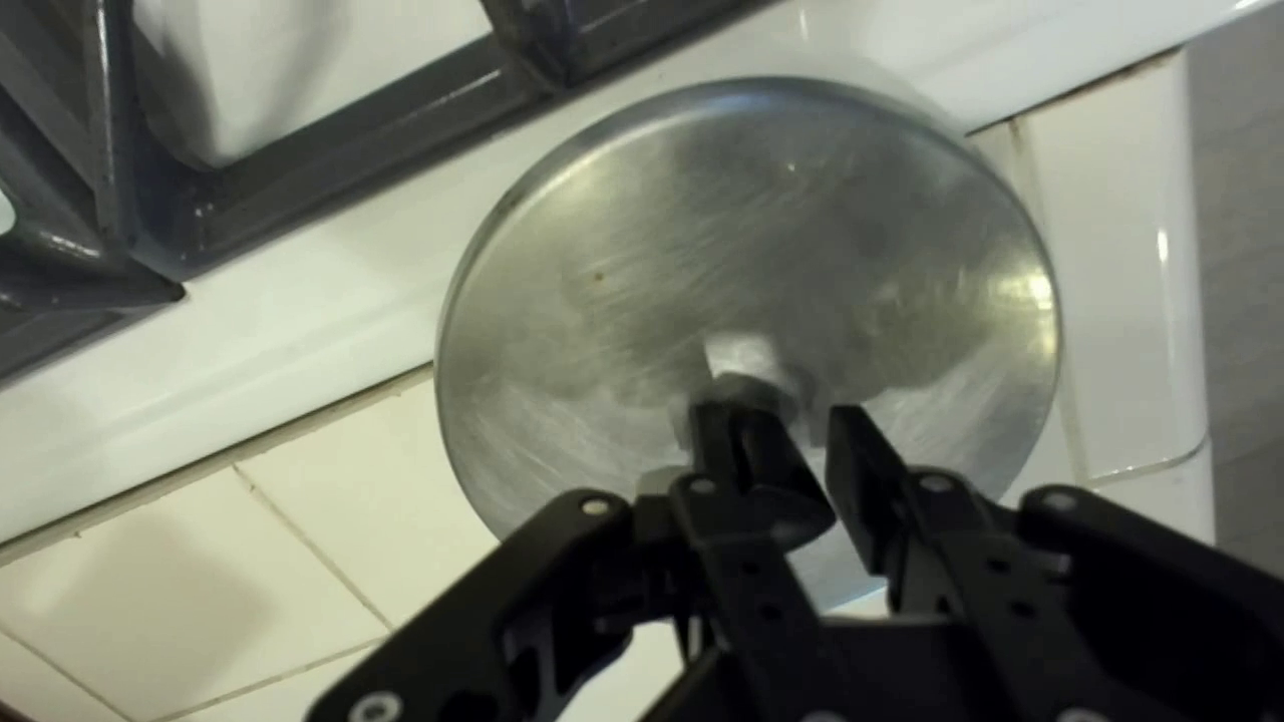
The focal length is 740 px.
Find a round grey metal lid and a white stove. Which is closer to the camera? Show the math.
Round grey metal lid: at (764, 234), depth ≈ 15.0 cm
White stove: at (314, 312), depth ≈ 19.9 cm
Depths: 15.0 < 19.9
Closer to the camera: round grey metal lid
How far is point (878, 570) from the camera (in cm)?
14.2
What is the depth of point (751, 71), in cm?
16.7
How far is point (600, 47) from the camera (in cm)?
15.9
